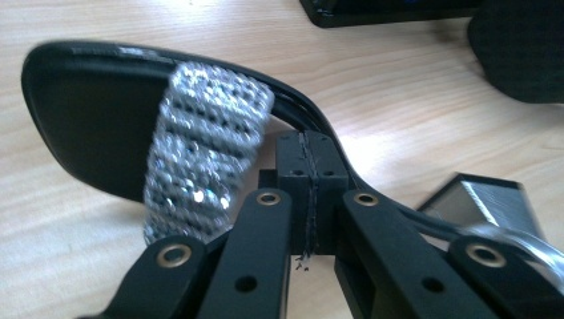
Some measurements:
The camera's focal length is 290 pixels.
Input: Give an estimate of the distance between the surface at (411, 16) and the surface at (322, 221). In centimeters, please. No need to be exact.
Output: 29 centimeters or so.
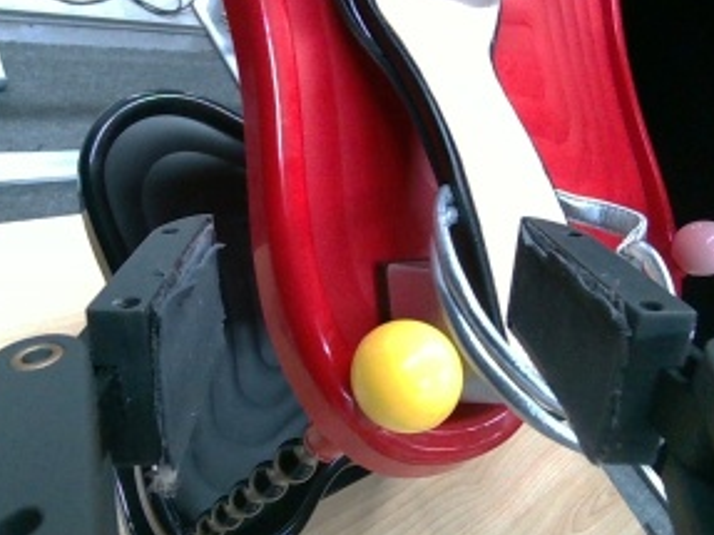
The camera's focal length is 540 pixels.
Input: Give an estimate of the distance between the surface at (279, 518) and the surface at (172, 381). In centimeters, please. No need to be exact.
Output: 30 centimeters or so.
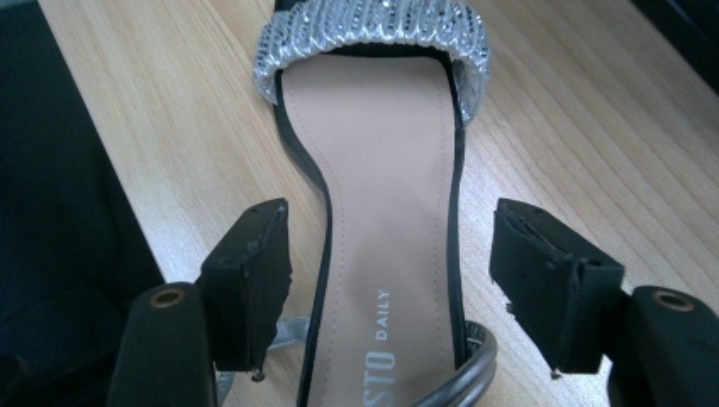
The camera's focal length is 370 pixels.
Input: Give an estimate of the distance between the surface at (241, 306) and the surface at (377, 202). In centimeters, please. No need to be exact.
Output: 9 centimeters or so.
